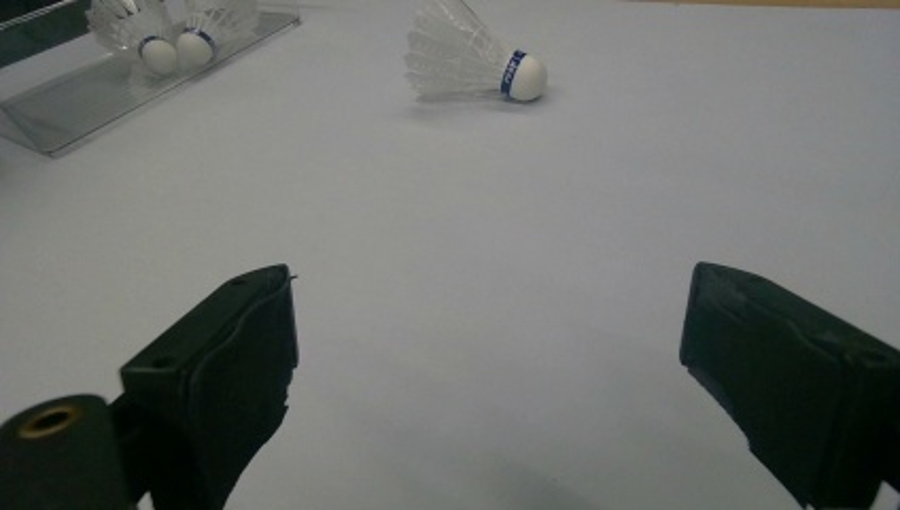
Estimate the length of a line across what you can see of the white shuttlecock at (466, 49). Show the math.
Actual size ≈ 6.6 cm
Opposite edges: (411, 47), (523, 52)
Apparent size = √((523 - 411)² + (52 - 47)²) = 112 px
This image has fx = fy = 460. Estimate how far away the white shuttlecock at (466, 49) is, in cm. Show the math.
Depth = focal length · actual size / apparent size = 460 · 6.6 / 112 = 27.1 cm
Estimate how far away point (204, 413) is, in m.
0.060
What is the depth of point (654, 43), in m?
0.318
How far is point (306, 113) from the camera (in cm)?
31.2
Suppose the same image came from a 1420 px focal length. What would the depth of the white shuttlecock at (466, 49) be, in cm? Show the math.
Depth = focal length · actual size / apparent size = 1420 · 6.6 / 112 = 83.7 cm
